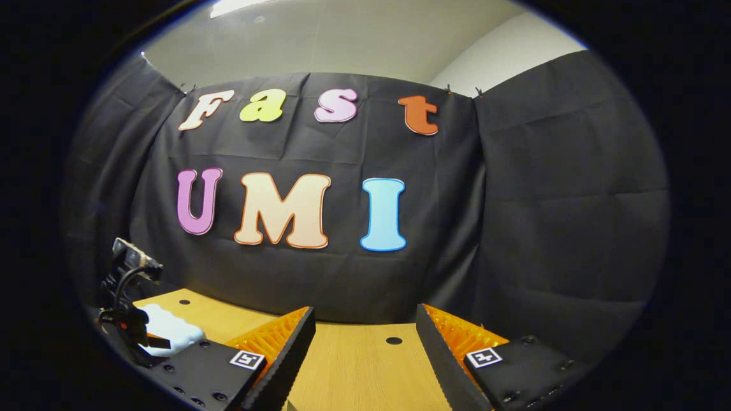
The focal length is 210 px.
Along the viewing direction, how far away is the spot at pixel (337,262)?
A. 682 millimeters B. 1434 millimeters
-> A. 682 millimeters
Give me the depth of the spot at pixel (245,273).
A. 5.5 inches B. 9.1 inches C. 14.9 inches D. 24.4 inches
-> D. 24.4 inches
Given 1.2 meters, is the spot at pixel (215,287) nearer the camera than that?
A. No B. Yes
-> B. Yes
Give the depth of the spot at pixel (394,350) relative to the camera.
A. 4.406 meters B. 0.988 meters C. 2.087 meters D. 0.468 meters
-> D. 0.468 meters
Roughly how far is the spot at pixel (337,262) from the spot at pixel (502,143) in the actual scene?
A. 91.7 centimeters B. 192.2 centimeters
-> A. 91.7 centimeters
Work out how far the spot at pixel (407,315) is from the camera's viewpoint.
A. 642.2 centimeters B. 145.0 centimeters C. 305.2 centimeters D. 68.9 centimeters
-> D. 68.9 centimeters
